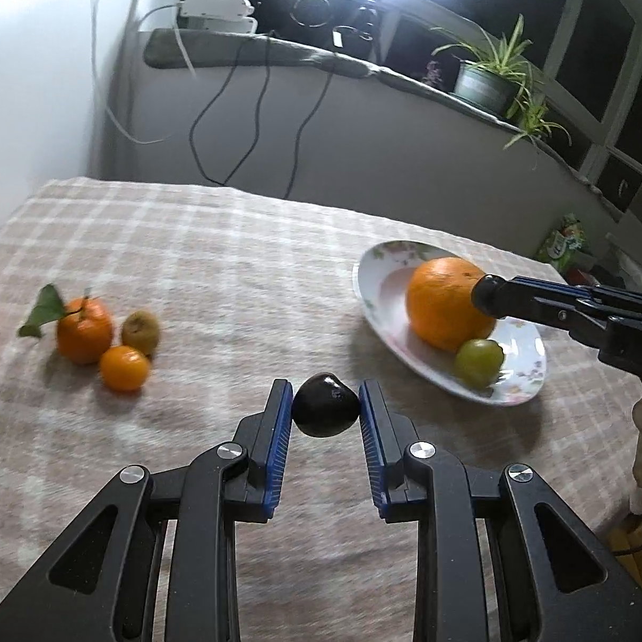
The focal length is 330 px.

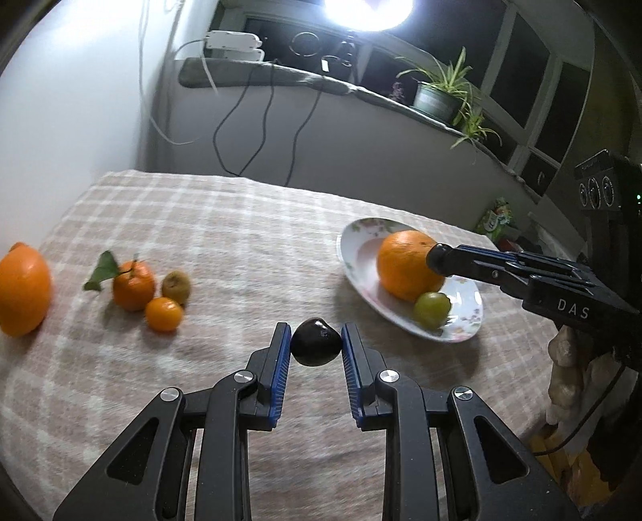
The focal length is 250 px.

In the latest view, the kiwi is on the left.
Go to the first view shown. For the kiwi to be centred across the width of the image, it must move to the right.
